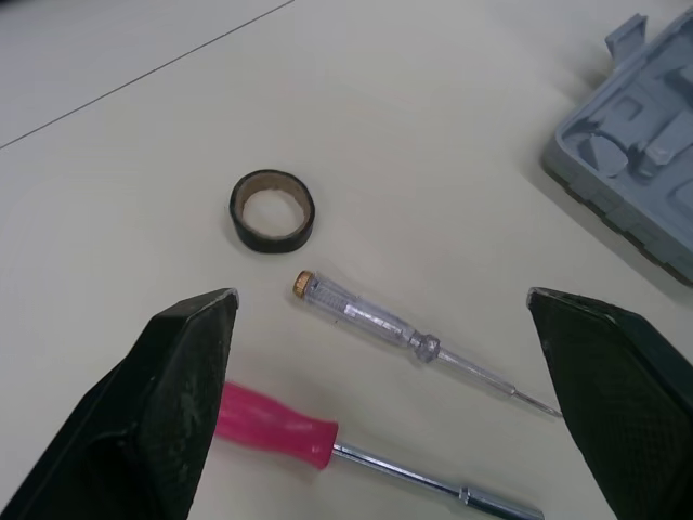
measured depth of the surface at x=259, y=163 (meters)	0.24
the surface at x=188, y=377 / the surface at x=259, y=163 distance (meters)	0.18
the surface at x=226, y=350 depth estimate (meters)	0.10
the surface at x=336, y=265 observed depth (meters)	0.21
